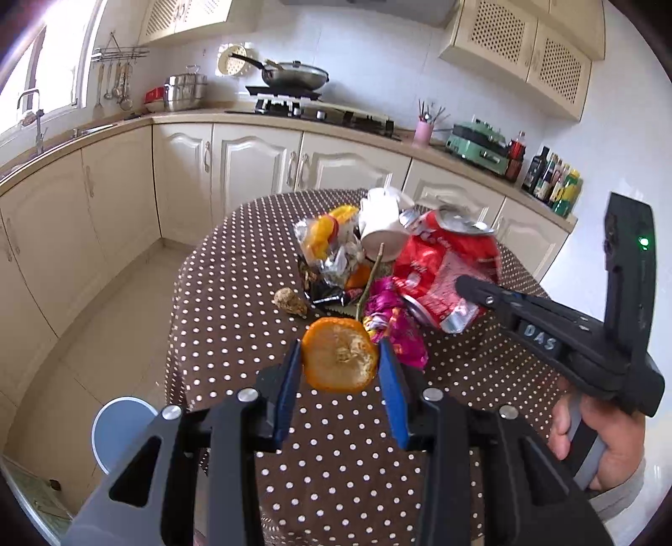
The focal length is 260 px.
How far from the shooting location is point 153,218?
1145 millimetres

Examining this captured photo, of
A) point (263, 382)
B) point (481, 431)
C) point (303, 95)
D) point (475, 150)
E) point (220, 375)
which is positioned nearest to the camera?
point (481, 431)

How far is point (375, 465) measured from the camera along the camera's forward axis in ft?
0.45

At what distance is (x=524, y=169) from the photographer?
1060 mm

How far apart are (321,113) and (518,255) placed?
1038 millimetres

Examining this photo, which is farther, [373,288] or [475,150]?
[475,150]

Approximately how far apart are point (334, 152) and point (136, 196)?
39.56 inches

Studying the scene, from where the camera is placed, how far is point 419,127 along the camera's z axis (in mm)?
1096

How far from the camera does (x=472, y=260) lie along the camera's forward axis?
0.17m

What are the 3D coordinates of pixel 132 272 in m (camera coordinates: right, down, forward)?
(-1.118, -0.042, 1.083)

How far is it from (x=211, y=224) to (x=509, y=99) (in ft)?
5.87

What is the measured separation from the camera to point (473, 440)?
6.0cm

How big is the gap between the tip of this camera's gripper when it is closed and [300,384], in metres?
0.07

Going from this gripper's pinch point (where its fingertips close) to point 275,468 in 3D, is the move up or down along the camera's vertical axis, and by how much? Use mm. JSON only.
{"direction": "down", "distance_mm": 81}

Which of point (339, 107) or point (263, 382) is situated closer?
point (263, 382)

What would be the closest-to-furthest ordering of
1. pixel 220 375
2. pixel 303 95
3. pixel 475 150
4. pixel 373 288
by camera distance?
1. pixel 220 375
2. pixel 373 288
3. pixel 475 150
4. pixel 303 95

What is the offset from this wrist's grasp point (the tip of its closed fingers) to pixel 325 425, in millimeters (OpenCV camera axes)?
(-8, 63, 25)

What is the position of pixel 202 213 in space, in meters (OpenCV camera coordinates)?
(-0.673, -0.335, 1.133)

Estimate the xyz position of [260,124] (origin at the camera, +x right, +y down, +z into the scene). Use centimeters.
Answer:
(-29.9, -60.4, 84.0)

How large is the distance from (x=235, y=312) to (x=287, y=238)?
139 mm

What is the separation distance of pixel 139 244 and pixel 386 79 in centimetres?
161.0

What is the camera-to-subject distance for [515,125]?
1031 millimetres

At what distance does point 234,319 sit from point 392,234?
170 mm

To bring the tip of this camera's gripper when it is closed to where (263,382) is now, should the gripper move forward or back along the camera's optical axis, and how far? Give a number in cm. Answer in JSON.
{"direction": "back", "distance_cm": 4.7}

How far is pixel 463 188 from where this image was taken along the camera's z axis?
2.813ft

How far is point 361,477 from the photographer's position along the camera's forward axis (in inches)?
5.09

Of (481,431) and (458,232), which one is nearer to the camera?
(481,431)
